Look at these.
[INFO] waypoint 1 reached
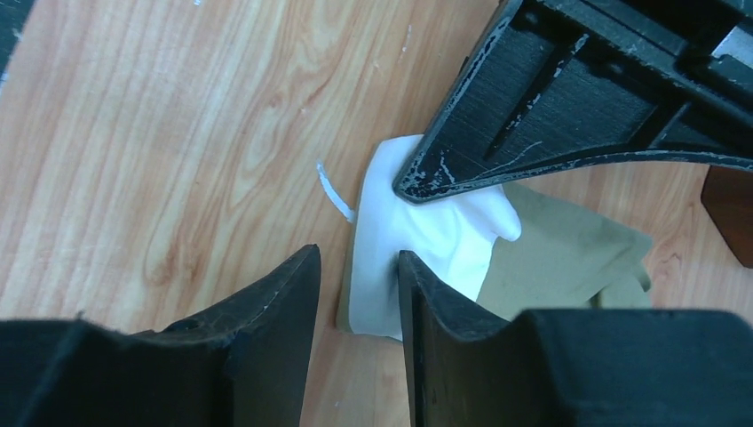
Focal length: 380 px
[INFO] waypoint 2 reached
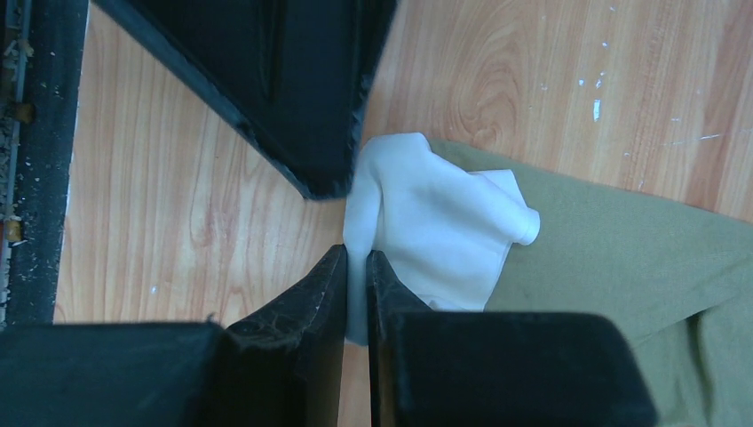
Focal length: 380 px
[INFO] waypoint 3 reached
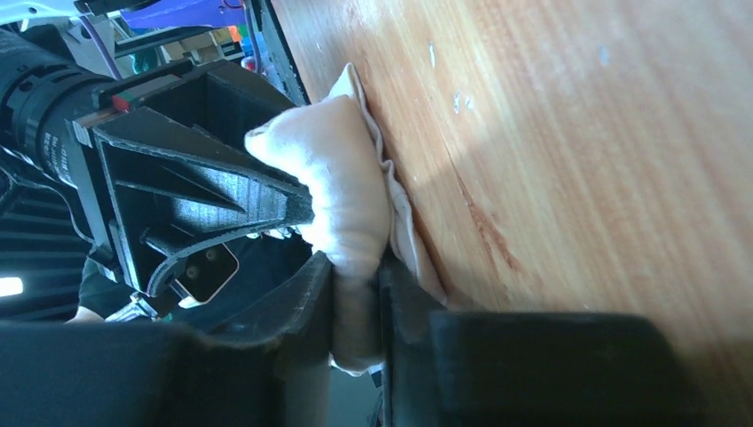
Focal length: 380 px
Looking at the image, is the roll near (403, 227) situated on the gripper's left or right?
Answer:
Right.
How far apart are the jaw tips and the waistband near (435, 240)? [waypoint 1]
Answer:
0.033 m.
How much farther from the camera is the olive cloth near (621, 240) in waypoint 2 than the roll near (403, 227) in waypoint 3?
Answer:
0.038 m.
